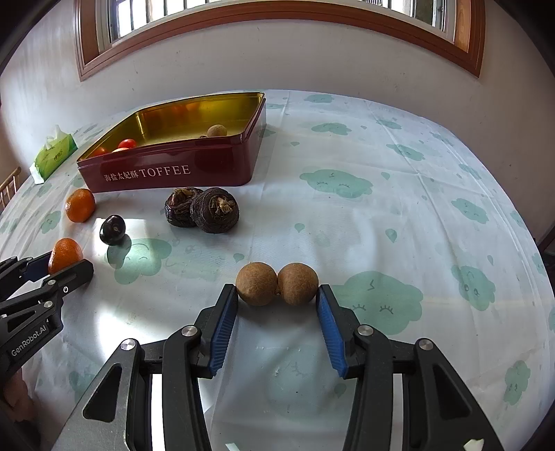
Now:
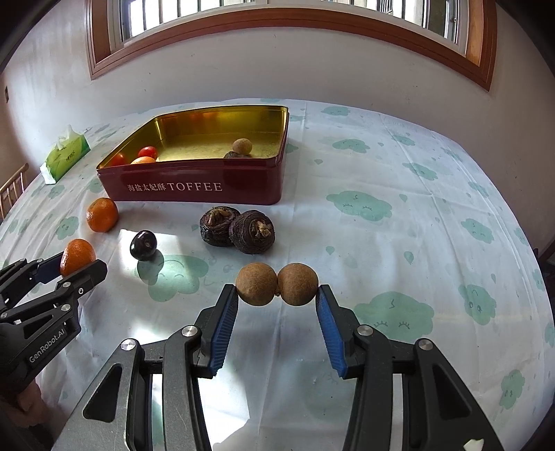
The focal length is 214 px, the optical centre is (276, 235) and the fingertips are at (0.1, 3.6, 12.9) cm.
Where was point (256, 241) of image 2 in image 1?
[216, 219]
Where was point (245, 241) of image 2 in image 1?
[205, 218]
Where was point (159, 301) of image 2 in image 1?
[123, 284]
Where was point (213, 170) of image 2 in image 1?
[180, 152]
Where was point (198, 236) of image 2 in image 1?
[165, 219]
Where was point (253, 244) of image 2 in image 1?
[213, 221]
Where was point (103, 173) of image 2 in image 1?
[83, 166]
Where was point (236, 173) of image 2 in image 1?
[203, 154]
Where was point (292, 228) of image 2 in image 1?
[260, 207]
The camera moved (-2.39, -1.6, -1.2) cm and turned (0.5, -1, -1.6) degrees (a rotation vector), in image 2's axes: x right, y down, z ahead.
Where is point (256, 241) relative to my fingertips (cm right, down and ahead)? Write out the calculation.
Same point in image 1: (216, 219)
Lens distortion: small
With the camera's turn undone = (216, 219) rotated by (-0.5, 1, 1.6) degrees = (220, 219)
Shift in x = 220 - 256 = -36 px
Pixels from centre = 220 - 276 = -56 px
Depth = (focal length * move right - pixels from centre * move ahead) / shift = (214 * (-2.39) - (-56) * (-1.2)) / (-36) = (-511.46 - 67.2) / (-36) = -578.66 / (-36) = 16.1 cm
Right of the camera = (x - centre x) * depth / focal length = (256 - 276) * 16.1 / 214 = -1.5 cm
Down from the camera = (y - centre y) * depth / focal length = (241 - 235) * 16.1 / 214 = 0.5 cm
From the fingertips = (right, down, depth) - fingertips = (-1.5, 0.5, 16.1) - (0.1, 3.6, 12.9) = (-1.6, -3.1, 3.2) cm
Between the fingers? no
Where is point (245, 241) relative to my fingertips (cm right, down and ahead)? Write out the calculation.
Same point in image 1: (205, 218)
Lens distortion: too large to triangulate
Estimated depth ≈ 15.6 cm
Right of the camera = (x - centre x) * depth / focal length = (245 - 276) * 15.6 / 214 = -2.3 cm
Down from the camera = (y - centre y) * depth / focal length = (241 - 235) * 15.6 / 214 = 0.4 cm
From the fingertips = (right, down, depth) - fingertips = (-2.3, 0.4, 15.6) - (0.1, 3.6, 12.9) = (-2.4, -3.2, 2.7) cm
Between the fingers? no
